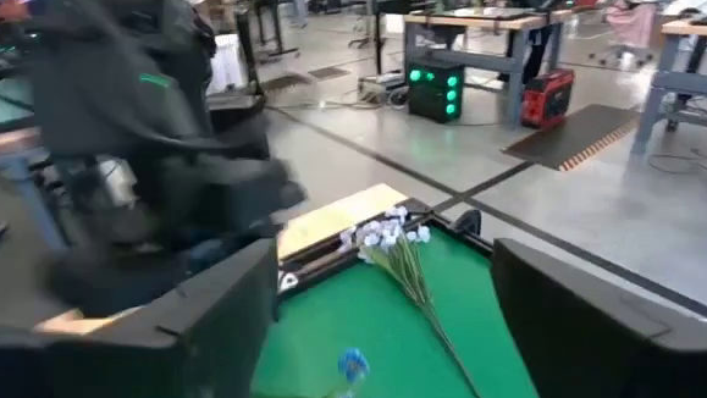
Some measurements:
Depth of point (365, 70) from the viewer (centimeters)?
Roughly 504.4 cm.

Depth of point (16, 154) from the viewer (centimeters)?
Roughly 139.6 cm.

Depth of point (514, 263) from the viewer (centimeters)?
Roughly 9.5 cm.

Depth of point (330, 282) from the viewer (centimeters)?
Roughly 62.9 cm.

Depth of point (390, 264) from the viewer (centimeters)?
Roughly 63.1 cm.

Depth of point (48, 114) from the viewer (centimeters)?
Roughly 19.1 cm.

